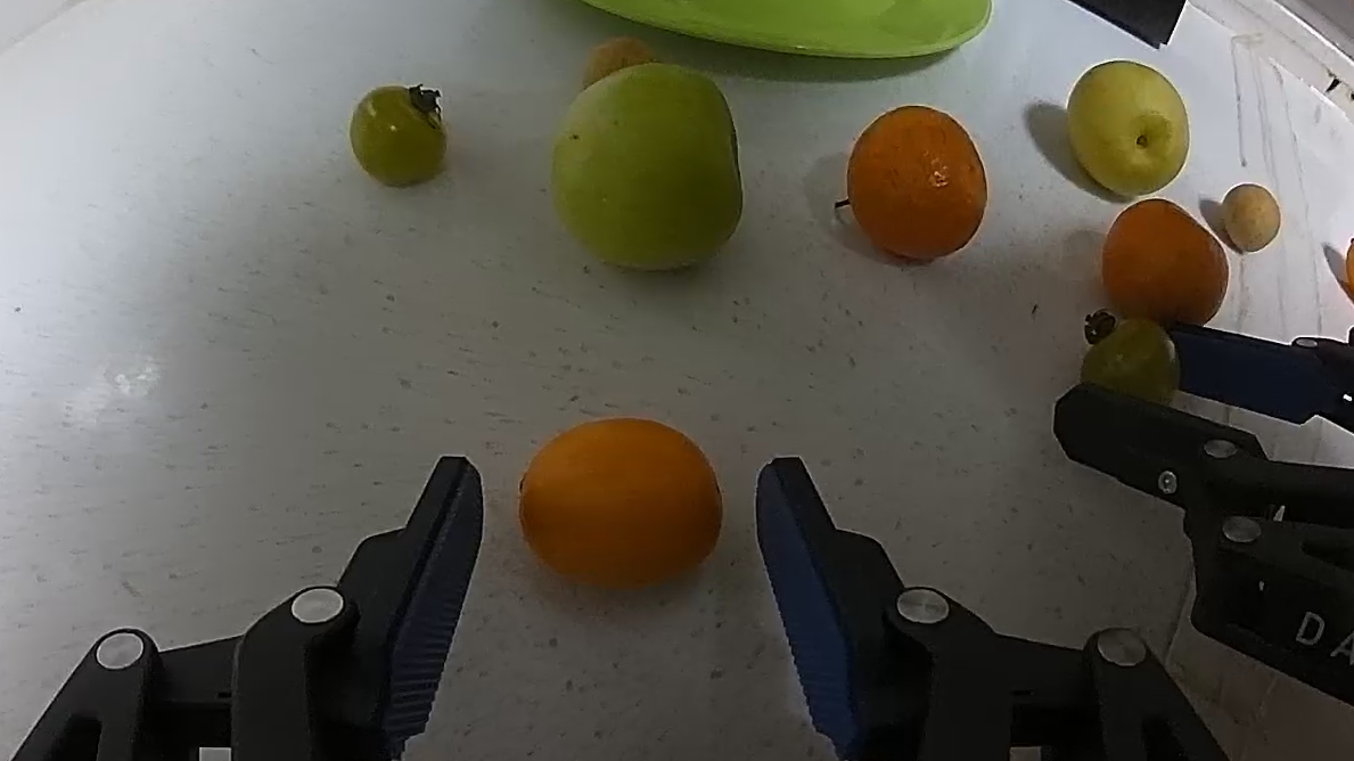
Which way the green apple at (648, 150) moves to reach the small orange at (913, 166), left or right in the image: right.
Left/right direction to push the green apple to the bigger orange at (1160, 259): right.
